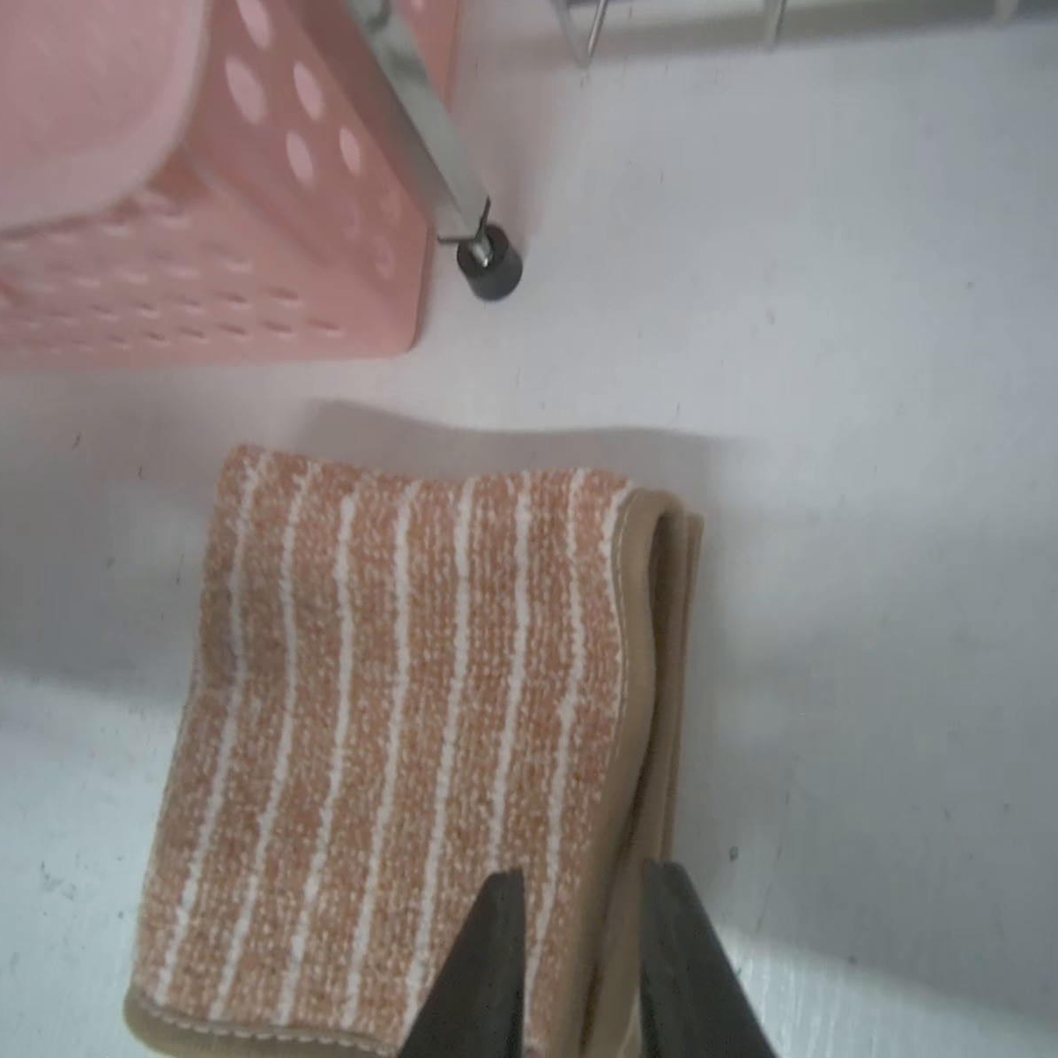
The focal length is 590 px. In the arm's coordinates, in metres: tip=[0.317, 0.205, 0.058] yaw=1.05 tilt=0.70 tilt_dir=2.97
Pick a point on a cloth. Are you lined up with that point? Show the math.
Cloth: pixel (434, 714)
Spot straight below the gripper: (564, 822)
Offset right in the image ~ -0.032 m
Offset up in the image ~ 0.021 m
Image right, in the arm's axes = (cos(yaw), sin(yaw)) = (cos(1.05), sin(1.05)) = (0.498, 0.867)
Image up, in the arm's axes = (-sin(yaw), cos(yaw)) = (-0.867, 0.498)
Move = offset right * image right + offset up * image up = -0.032 * (0.498, 0.867) + 0.021 * (-0.867, 0.498) = (-0.034, -0.017) m
New position = tip + move = (0.317, 0.205) + (-0.034, -0.017) = (0.283, 0.188) m
Length of the move = sqrt((-0.034)**2 + (-0.017)**2) = 0.038 m
Lined up (within 0.02 m)? 0.038 >= 0.02, so no
